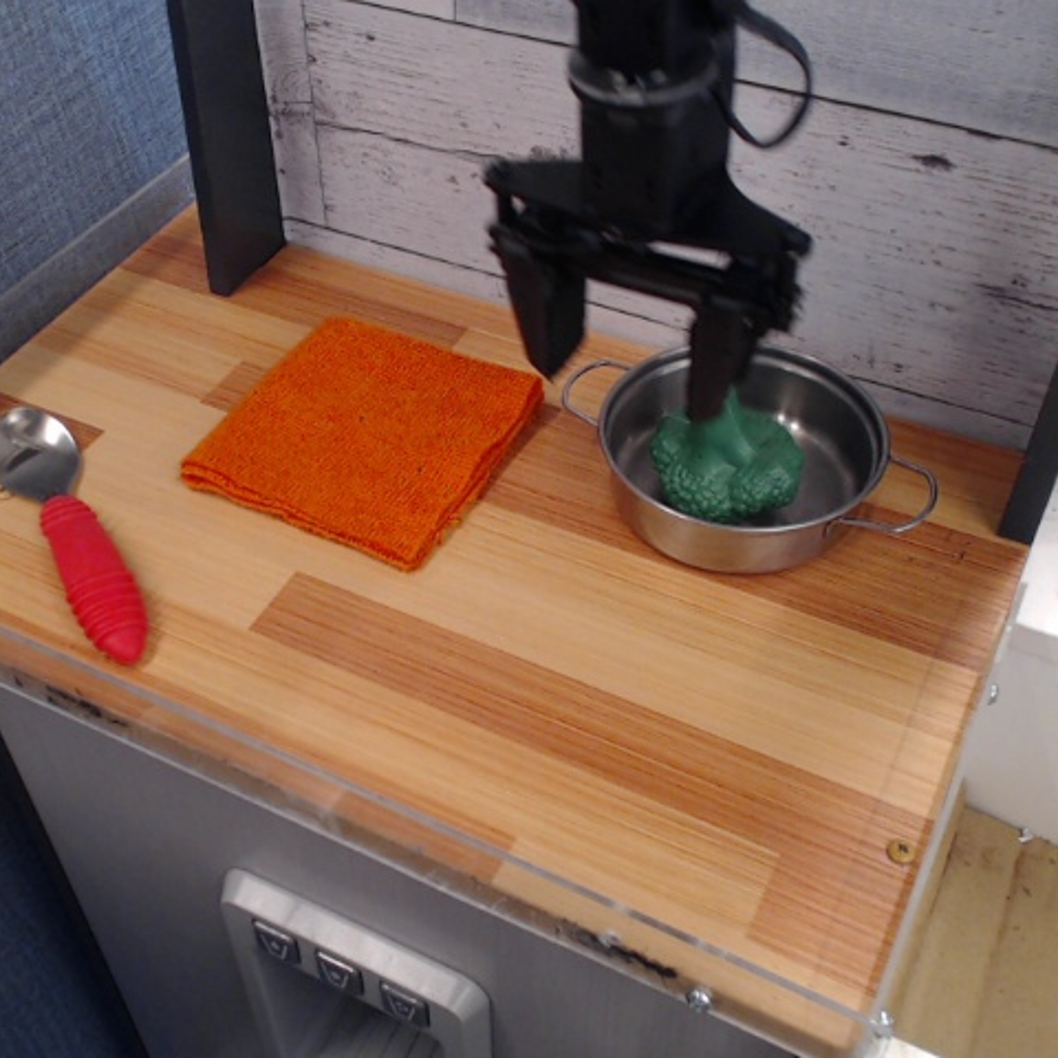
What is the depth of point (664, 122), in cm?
35.7
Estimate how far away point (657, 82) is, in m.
0.350
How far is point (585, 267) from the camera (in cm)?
41.5
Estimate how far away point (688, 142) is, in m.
0.372
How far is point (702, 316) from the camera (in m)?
0.392
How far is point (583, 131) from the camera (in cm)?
37.3
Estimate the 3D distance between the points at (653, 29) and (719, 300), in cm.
8.0
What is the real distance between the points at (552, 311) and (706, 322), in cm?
5.7
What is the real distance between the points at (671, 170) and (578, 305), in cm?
8.4
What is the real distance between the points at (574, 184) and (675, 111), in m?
0.058
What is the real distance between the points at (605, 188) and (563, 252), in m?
0.036
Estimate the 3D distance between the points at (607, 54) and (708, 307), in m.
0.078
